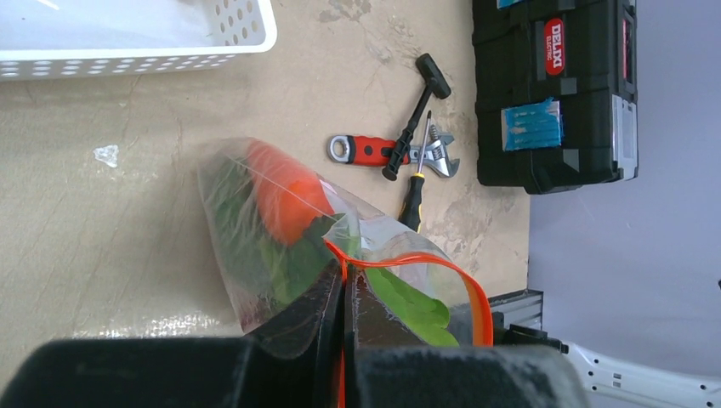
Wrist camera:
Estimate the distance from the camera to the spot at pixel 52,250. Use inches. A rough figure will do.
Around 10 in.
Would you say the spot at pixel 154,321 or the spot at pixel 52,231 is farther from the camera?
the spot at pixel 154,321
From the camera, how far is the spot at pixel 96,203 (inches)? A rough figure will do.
11 in, roughly.
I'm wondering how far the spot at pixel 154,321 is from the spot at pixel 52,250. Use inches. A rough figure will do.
That's roughly 4 in.
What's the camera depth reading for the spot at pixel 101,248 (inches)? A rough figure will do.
I'd estimate 11 in.
